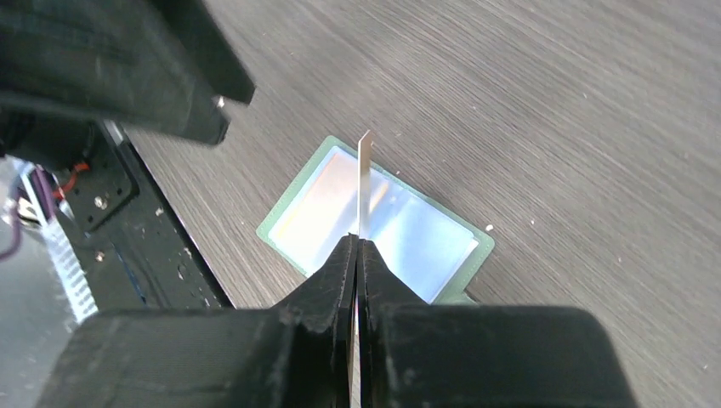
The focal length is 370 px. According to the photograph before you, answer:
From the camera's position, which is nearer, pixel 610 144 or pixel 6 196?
pixel 610 144

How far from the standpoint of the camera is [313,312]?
7.6cm

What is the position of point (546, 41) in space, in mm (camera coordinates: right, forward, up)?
(144, 286, 129)

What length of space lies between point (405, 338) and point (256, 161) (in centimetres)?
31.9

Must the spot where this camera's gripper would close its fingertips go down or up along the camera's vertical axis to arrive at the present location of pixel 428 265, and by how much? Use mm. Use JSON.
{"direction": "down", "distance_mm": 25}

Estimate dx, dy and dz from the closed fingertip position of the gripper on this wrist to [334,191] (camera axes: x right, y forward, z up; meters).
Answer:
(-0.019, 0.143, 0.028)

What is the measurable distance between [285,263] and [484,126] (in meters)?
0.190

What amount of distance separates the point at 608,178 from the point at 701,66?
0.101 metres

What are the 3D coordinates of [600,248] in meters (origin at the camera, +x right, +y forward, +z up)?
(0.156, 0.239, -0.028)

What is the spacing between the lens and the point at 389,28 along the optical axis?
32.9 cm

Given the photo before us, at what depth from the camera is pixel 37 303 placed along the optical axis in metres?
0.355

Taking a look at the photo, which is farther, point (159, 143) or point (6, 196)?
point (6, 196)

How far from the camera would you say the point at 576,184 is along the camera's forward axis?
25.3 centimetres

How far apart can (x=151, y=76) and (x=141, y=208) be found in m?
0.280

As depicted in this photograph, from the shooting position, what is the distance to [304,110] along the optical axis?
331 millimetres

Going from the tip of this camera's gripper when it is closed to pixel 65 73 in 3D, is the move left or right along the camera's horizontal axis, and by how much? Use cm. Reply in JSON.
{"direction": "left", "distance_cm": 8.9}

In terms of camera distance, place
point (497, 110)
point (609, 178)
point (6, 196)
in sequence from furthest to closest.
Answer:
1. point (6, 196)
2. point (497, 110)
3. point (609, 178)

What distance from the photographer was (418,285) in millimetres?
256

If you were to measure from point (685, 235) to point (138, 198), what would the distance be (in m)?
0.442

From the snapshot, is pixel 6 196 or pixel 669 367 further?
pixel 6 196

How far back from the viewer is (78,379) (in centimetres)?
3.0

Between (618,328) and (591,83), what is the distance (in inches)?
6.75

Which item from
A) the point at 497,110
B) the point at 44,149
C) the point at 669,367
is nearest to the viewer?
the point at 669,367

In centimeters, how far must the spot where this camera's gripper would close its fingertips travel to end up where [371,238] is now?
12.5

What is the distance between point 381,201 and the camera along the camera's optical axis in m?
0.276

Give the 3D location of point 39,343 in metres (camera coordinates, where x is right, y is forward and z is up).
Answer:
(-0.303, 0.341, -0.130)

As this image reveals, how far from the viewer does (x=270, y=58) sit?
1.176ft
